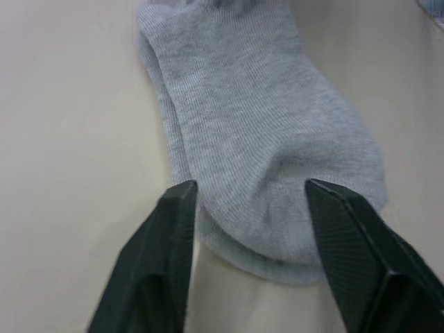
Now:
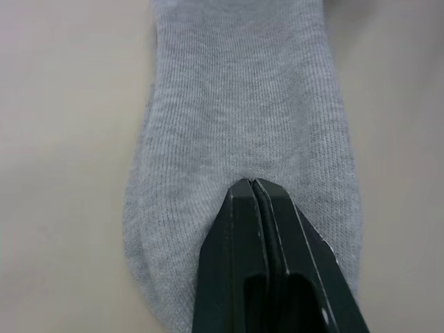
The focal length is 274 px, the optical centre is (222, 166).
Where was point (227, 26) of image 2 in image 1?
[207, 61]
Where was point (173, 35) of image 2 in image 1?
[166, 83]
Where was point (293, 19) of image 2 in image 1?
[259, 42]
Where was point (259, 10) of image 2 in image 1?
[228, 42]
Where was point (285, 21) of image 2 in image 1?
[253, 46]
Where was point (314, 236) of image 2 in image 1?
on the gripper
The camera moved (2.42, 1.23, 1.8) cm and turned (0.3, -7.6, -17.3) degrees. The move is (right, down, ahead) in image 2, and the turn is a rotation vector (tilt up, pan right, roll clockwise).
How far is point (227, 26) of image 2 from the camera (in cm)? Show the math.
Same point in image 1: (207, 61)
Lens distortion: small
With the camera's turn undone = (207, 61) rotated by (-0.3, 7.6, 17.3) degrees = (275, 67)
Parallax in x = 275 - 227 = 48 px
Pixels from centre = 275 - 222 = 53 px
Depth = (focal length * move right - pixels from centre * move ahead) / parallax = (274 * 2.42 - 53 * 1.8) / 48 = (663.08 - 95.4) / 48 = 567.68 / 48 = 11.8 cm
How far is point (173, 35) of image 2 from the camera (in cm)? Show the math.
Same point in image 1: (166, 83)
Lens distortion: small
With the camera's turn undone = (166, 83) rotated by (-0.3, 7.6, 17.3) degrees = (229, 78)
Parallax in x = 229 - 173 = 56 px
Pixels from centre = 229 - 222 = 7 px
Depth = (focal length * move right - pixels from centre * move ahead) / parallax = (274 * 2.42 - 7 * 1.8) / 56 = (663.08 - 12.6) / 56 = 650.48 / 56 = 11.6 cm
